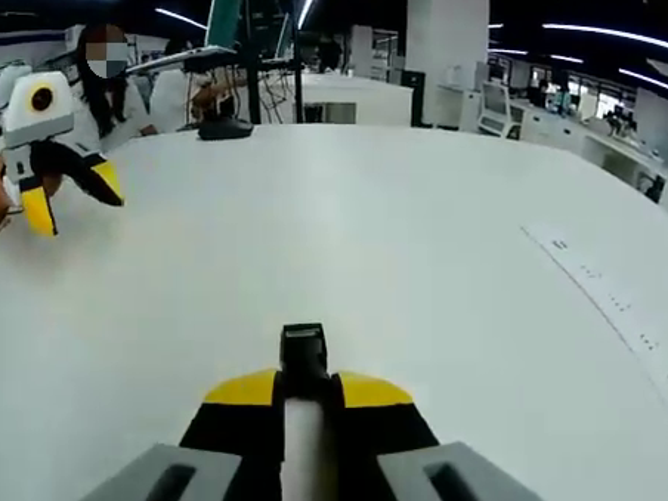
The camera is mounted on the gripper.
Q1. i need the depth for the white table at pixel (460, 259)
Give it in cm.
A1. 21.5

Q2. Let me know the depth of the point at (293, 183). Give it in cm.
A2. 32.1

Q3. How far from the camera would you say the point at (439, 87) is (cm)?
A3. 393.2

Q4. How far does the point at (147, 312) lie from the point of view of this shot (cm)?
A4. 15.6

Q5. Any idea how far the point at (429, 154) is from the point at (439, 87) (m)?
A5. 4.372

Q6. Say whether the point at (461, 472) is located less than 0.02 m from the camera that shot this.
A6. No.

